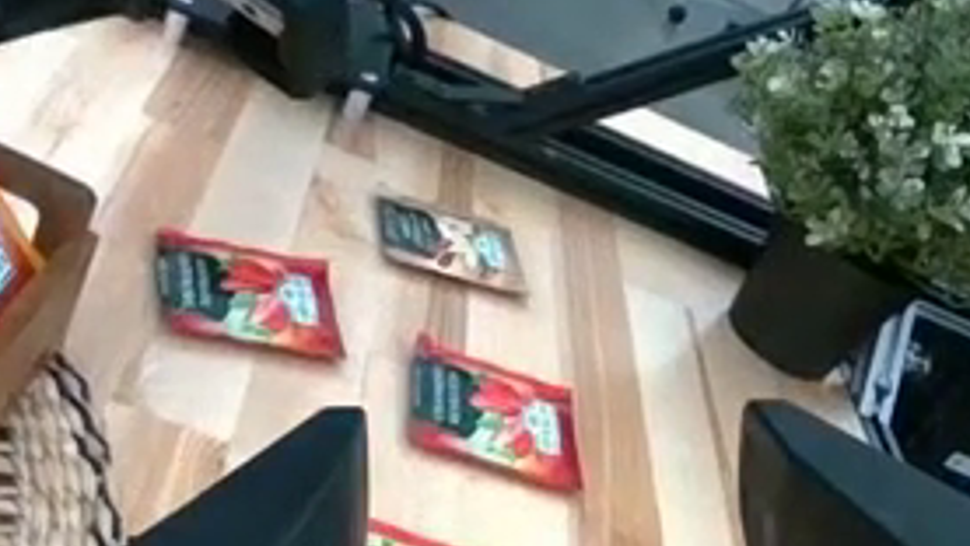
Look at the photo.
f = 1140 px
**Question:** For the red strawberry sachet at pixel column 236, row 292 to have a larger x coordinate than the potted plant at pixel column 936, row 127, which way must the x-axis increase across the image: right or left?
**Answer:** Left.

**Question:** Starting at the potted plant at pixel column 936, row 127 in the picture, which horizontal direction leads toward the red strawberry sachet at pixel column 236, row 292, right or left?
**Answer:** Left.

